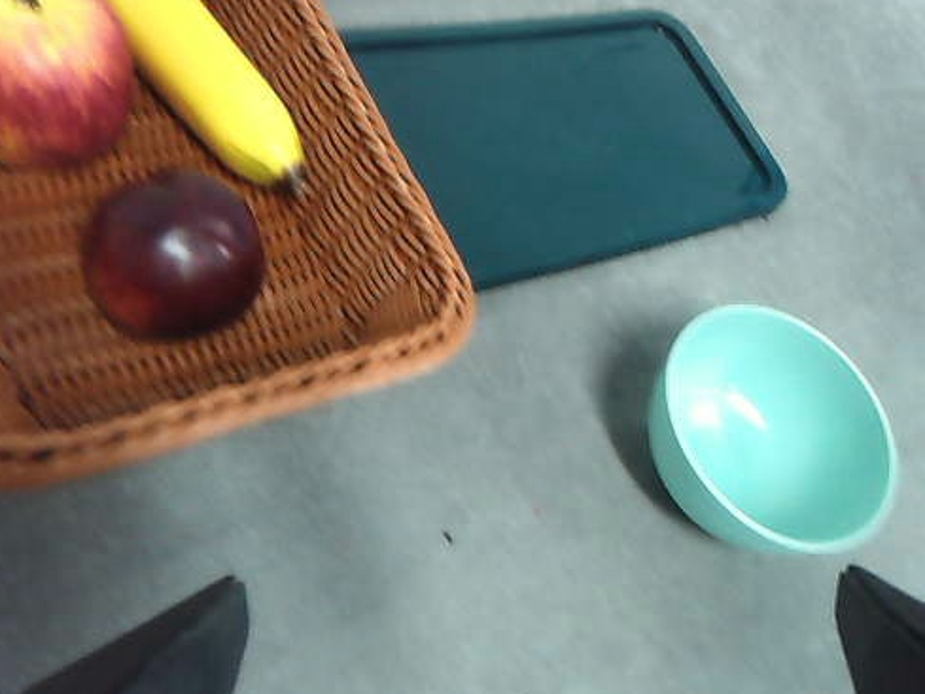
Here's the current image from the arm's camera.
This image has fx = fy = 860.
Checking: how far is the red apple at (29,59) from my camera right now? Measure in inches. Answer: 12.0 in
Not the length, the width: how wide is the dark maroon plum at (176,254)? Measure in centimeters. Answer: 6.3 cm
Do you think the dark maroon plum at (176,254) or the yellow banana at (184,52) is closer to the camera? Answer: The dark maroon plum
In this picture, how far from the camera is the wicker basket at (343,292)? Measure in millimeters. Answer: 379 mm
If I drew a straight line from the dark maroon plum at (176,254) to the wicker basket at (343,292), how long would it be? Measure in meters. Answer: 0.090 m
